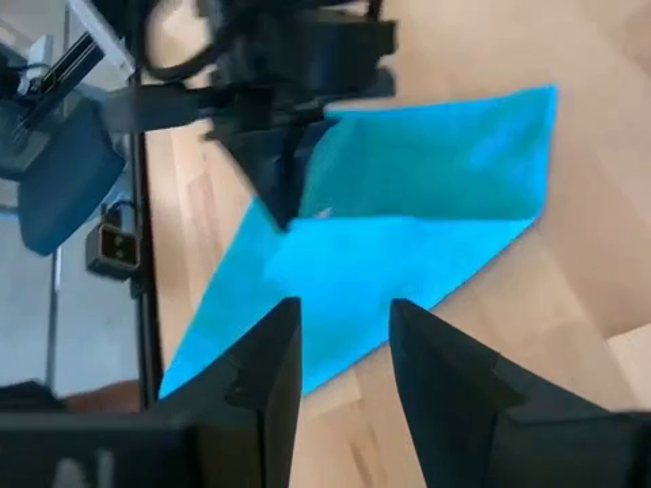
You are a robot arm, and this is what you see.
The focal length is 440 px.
(1) From the camera's point of view, which is nearer: pixel x=87, y=448 or pixel x=639, y=197? Return JSON.
Solution: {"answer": "pixel x=87, y=448"}
(2) From the camera's viewpoint, is pixel x=494, y=384 closer in than pixel x=332, y=48? Return JSON.
Solution: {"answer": true}
(3) Checking: how far is pixel x=22, y=331 from my camera right now (centimeters)? Roughly is fine. Return JSON.
Solution: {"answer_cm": 227}
(4) From this vantage point, how far off is pixel x=418, y=41 (centimeters)? Roughly is fine. Return JSON.
Solution: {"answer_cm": 36}
(5) What is the distance between the camera and pixel x=463, y=244 (centimeters)? Roughly is fine. Return JSON.
Solution: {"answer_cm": 28}
